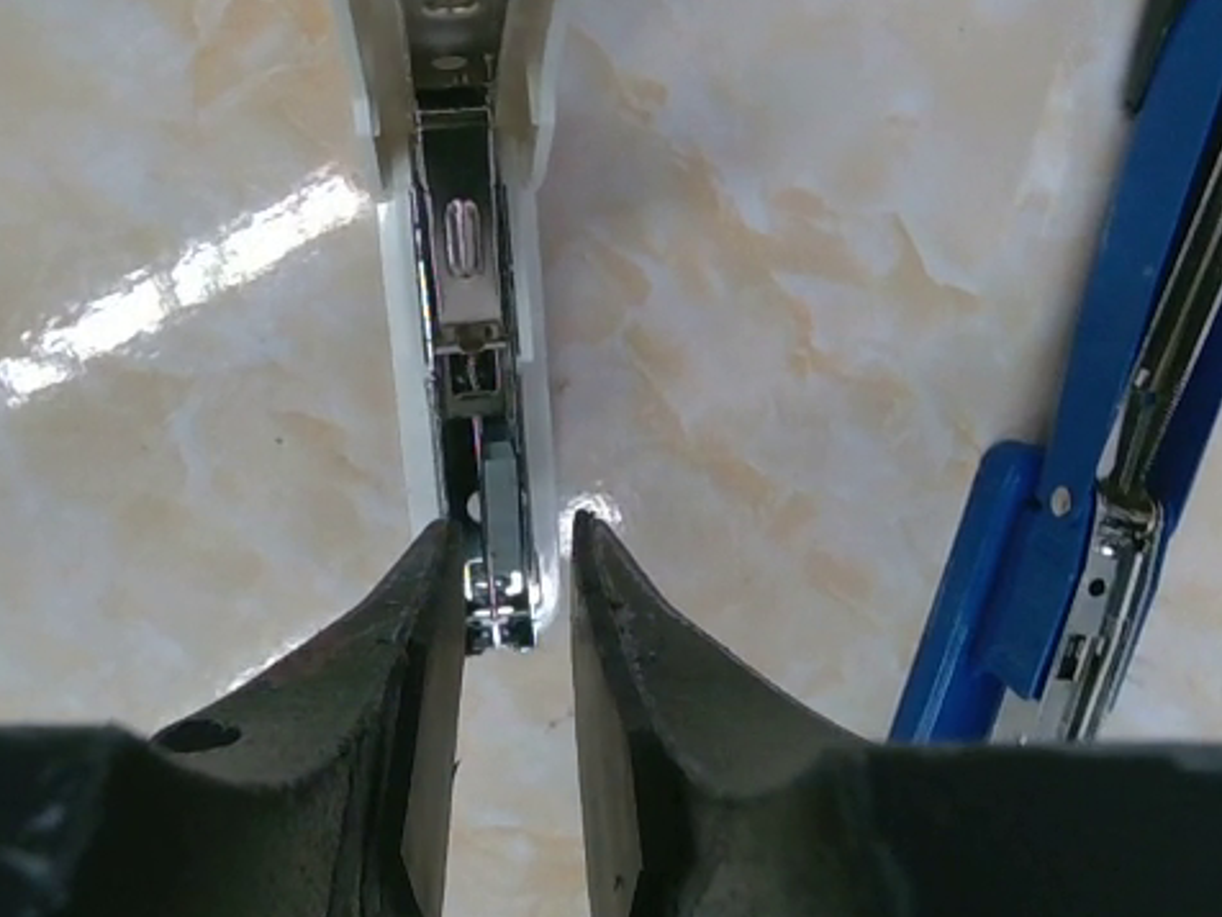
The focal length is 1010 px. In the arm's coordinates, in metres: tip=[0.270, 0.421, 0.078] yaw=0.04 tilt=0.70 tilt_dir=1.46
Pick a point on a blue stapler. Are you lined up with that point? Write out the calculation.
Blue stapler: pixel (1043, 602)
Where the gripper would land if it went straight down: (498, 489)
Error right in the image ~ 0.113 m
Error up in the image ~ -0.029 m
Image right, in the arm's axes = (cos(yaw), sin(yaw)) = (cos(0.04), sin(0.04)) = (0.999, 0.040)
Image up, in the arm's axes = (-sin(yaw), cos(yaw)) = (-0.040, 0.999)
Move = error right * image right + error up * image up = 0.113 * (0.999, 0.040) + (-0.029) * (-0.040, 0.999) = (0.114, -0.024) m
Goal = tip + move = (0.270, 0.421) + (0.114, -0.024) = (0.384, 0.397) m
Distance to move = sqrt(0.114**2 + (-0.024)**2) = 0.116 m
Lined up (within 0.02 m)? 0.116 >= 0.02, so no
